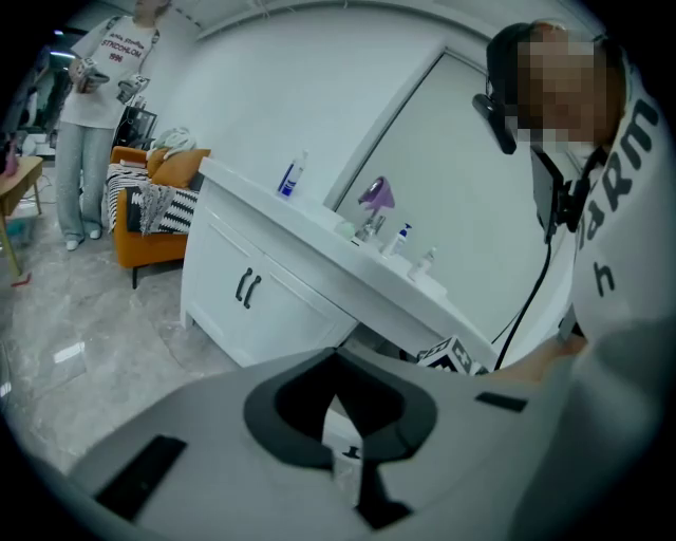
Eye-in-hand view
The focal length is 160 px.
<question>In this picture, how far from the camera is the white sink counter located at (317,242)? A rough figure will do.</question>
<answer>12 inches.</answer>
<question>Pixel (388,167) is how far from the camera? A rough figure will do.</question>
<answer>32 inches.</answer>
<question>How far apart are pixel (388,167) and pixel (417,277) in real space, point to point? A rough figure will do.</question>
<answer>26 inches.</answer>
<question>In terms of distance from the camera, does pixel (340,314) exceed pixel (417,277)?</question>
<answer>No.</answer>
